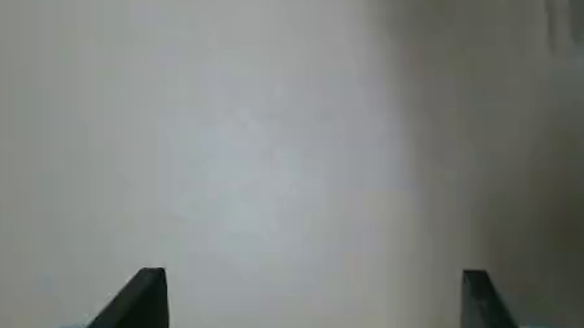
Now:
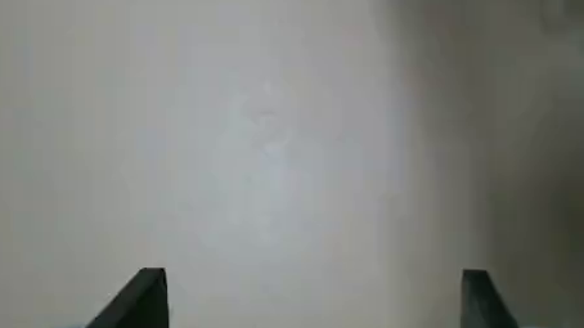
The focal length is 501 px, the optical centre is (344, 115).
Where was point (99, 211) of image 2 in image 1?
[106, 212]
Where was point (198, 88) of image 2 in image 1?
[210, 91]
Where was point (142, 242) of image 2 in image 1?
[148, 243]
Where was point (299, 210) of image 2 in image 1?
[305, 214]
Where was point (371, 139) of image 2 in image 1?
[378, 145]
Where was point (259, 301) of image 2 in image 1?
[263, 305]
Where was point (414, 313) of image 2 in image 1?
[417, 319]
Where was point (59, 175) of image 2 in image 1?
[67, 175]
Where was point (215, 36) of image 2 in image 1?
[228, 40]
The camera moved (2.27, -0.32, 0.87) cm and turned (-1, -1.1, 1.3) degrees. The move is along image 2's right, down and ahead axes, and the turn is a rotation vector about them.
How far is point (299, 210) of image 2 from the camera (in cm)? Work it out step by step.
Match in image 1: (305, 214)
Lens distortion: small
Without the rotation = (305, 214) rotated by (1, 1.1, -1.3) degrees = (317, 206)
Disparity in x = 317 - 299 = 18 px
Pixels from centre = 317 - 344 = -27 px
Depth = (focal length * move right - pixels from centre * move ahead) / disparity = (501 * 2.27 - (-27) * 0.87) / 18 = (1137.27 - (-23.49)) / 18 = 1160.76 / 18 = 64.5 cm
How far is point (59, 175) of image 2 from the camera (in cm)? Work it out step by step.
Match in image 1: (67, 175)
Lens distortion: small
Without the rotation = (67, 175) rotated by (1, 1.1, -1.3) degrees = (81, 172)
Disparity in x = 81 - 59 = 22 px
Pixels from centre = 81 - 344 = -263 px
Depth = (focal length * move right - pixels from centre * move ahead) / disparity = (501 * 2.27 - (-263) * 0.87) / 22 = (1137.27 - (-228.81)) / 22 = 1366.08 / 22 = 62.1 cm
